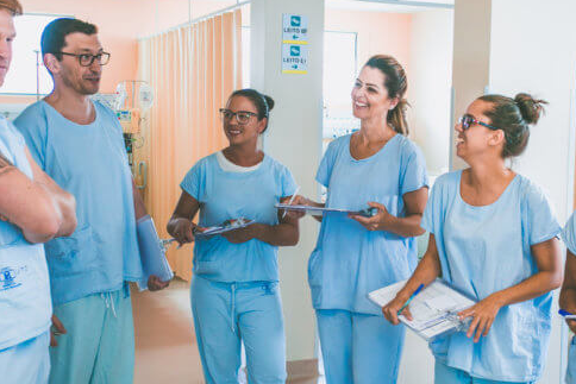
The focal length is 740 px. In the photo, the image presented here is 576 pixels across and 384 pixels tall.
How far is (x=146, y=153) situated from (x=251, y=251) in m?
4.54

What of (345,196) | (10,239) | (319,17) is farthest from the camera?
(319,17)

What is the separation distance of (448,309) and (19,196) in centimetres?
121

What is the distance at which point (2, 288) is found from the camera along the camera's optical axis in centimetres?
180

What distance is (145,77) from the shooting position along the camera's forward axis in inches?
302

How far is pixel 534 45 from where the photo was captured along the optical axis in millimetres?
2766

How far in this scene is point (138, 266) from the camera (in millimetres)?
2538

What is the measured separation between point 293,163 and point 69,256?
2.14 metres

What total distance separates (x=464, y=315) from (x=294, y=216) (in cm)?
102

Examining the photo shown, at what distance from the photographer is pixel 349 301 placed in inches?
107

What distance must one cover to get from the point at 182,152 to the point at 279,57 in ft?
7.17

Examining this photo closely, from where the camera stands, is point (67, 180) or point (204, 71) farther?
point (204, 71)

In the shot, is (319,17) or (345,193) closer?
(345,193)

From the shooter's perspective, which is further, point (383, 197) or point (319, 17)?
point (319, 17)

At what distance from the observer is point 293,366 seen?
14.5 ft

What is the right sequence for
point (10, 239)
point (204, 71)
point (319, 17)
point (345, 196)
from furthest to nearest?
point (204, 71) → point (319, 17) → point (345, 196) → point (10, 239)

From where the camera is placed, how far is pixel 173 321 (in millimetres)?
5473

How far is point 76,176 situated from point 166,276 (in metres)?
0.48

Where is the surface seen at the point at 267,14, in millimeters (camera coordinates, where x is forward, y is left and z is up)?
(4237, 119, 1017)

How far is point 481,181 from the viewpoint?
224 centimetres

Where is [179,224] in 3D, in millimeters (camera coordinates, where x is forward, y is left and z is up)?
(2952, 429, -126)

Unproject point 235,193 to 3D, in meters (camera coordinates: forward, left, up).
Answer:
(2.95, 0.21, 0.00)

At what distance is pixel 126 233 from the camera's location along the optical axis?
250 cm
